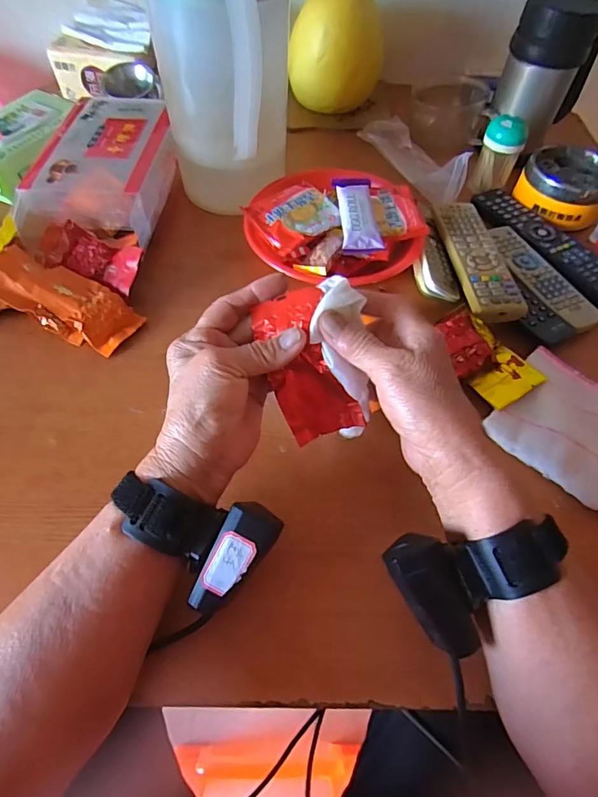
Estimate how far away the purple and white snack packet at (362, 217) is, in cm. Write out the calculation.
Edge pixels: (352, 178), (363, 256)
Physical size ≈ 8.1 cm
Size in the image = sqrt((363 - 352)^2 + (256 - 178)^2) = 79 px
Focal length ≈ 460 px
Distance = focal length * physical size / size in the image = 460 * 8.1 / 79 = 47.2 cm
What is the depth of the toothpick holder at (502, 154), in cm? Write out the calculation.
Edge pixels: (506, 114), (479, 193)
Physical size ≈ 10.2 cm
Size in the image = sqrt((506 - 479)^2 + (193 - 114)^2) = 83 px
Distance = focal length * physical size / size in the image = 460 * 10.2 / 83 = 56.5 cm
